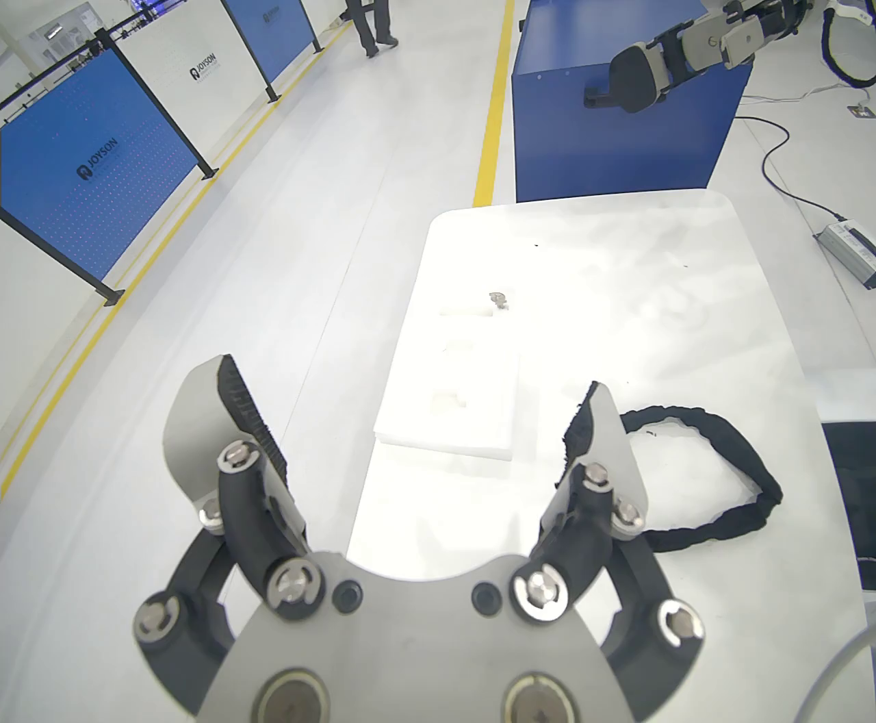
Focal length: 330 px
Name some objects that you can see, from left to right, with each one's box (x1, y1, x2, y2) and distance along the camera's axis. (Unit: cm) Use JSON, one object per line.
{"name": "white barrier panel", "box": [118, 0, 265, 154], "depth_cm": 262.0}
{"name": "blue barrier panel", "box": [226, 0, 314, 82], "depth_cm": 346.0}
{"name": "blue metal cabinet", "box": [512, 0, 751, 201], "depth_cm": 67.0}
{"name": "black fabric loop", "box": [621, 406, 783, 553], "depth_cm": 37.6}

